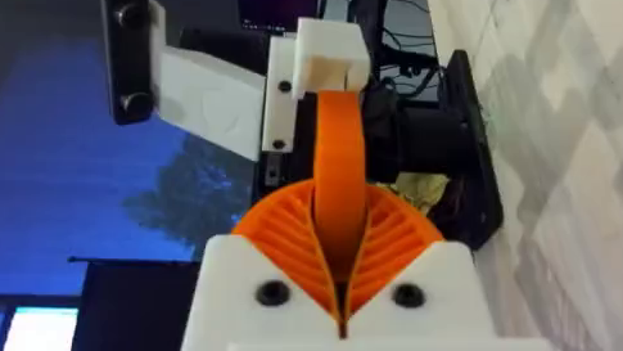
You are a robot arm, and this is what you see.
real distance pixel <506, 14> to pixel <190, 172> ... 2.51 metres
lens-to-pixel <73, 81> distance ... 2.91 metres
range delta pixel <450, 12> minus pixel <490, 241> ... 0.12 metres
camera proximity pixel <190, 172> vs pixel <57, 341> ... Pixel <57, 341>
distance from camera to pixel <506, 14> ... 0.39 metres
